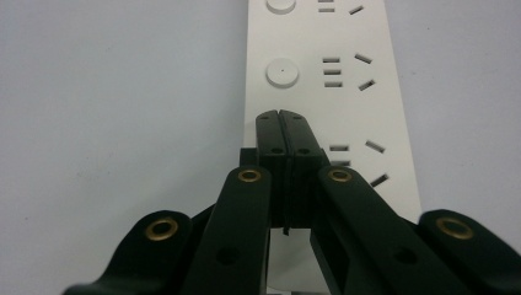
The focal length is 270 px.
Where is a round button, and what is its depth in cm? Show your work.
Pixel: (283, 70)
Edges: (267, 73), (297, 73)
Span in pixels = 297 - 267 = 30 px
Actual span ~ 1.4 cm
Distance from the camera = focal length * actual span / span in pixels = 270 * 1.4 / 30 = 12.6 cm
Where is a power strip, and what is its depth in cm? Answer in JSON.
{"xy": [321, 70], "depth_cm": 12.4}
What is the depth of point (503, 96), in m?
0.146
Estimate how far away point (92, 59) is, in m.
0.173
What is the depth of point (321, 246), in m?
0.078
